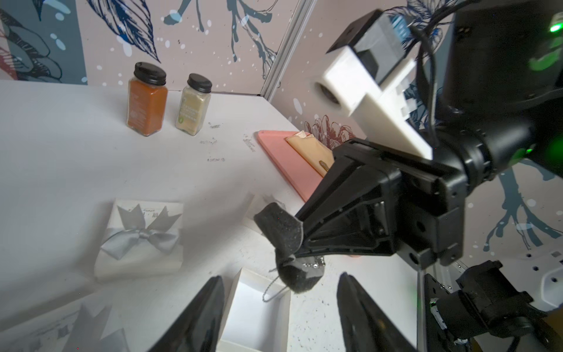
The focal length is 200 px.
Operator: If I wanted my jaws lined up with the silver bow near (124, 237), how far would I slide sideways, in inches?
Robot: Left by 6.1 inches.
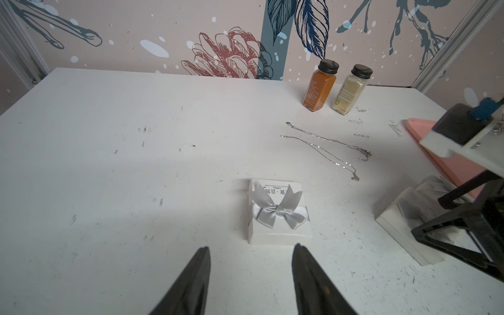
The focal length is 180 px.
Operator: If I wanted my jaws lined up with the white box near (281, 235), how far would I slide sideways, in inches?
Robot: Right by 1.4 inches.
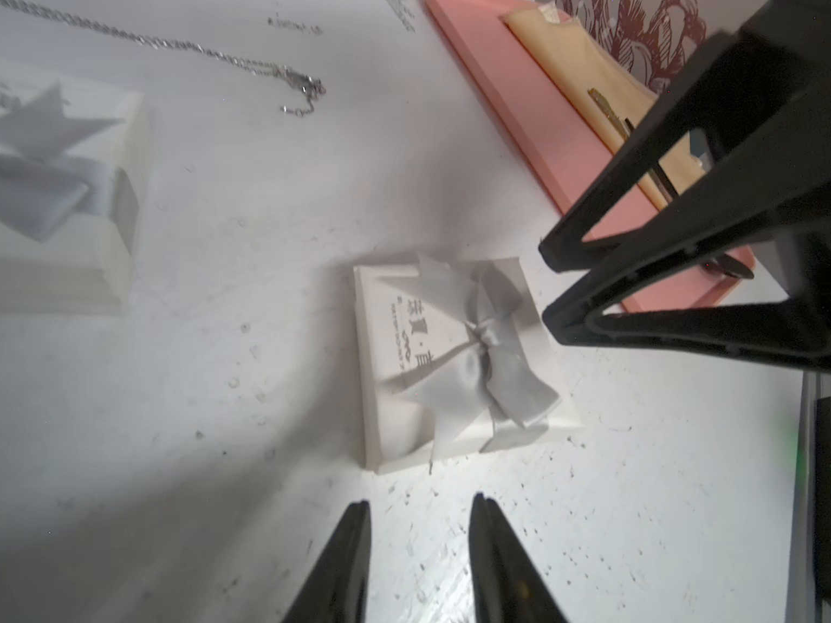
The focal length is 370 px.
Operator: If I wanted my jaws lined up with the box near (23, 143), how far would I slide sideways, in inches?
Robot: Left by 4.6 inches.
